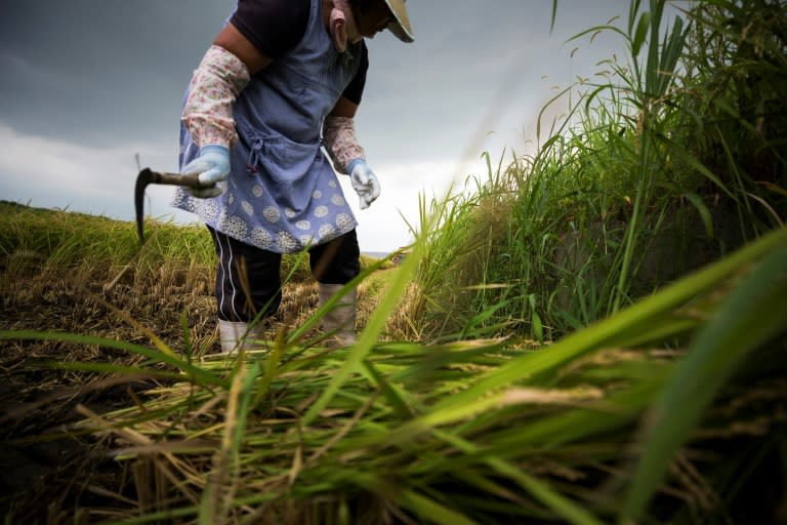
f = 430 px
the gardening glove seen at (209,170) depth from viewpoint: 43.6 inches
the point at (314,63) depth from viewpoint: 53.3 inches
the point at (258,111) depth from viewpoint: 53.9 inches
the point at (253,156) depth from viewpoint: 52.9 inches
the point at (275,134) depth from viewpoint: 54.2 inches
